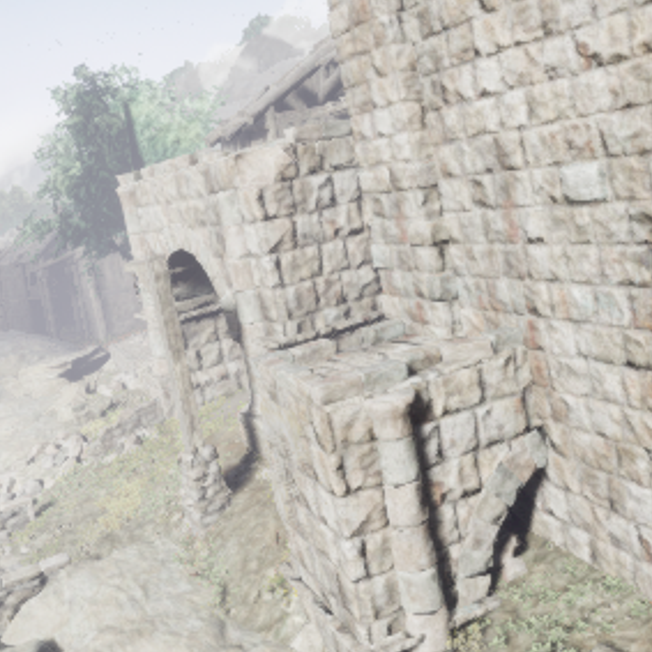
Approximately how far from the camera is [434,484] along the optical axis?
846cm

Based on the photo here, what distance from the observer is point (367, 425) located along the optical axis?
8.00m

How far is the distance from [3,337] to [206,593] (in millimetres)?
35350

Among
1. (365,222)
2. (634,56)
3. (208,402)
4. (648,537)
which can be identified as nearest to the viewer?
(634,56)

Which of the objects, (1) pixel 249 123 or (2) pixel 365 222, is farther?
(1) pixel 249 123

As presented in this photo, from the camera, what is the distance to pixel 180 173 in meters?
15.5

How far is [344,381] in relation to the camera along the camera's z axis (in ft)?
25.8

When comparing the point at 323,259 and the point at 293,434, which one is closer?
the point at 293,434

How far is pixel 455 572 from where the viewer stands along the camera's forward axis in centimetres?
872

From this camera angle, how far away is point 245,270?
13811mm

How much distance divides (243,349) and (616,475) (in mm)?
8517

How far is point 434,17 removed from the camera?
338 inches

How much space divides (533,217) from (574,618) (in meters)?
4.33

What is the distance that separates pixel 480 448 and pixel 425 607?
1855 mm

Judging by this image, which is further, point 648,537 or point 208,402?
point 208,402

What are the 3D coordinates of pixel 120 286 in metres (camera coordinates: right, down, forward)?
(-12.12, -2.34, 42.24)

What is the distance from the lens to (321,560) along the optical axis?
29.4 ft

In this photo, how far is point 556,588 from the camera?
8.68 meters

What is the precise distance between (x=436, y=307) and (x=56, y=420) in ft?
57.4

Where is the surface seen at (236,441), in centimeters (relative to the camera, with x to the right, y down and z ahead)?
(-198, 244, 1576)

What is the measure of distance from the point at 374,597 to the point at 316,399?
7.64ft

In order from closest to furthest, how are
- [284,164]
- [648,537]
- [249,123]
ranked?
[648,537], [284,164], [249,123]

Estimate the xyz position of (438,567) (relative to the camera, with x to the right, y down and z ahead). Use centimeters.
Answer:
(122, 268, 845)
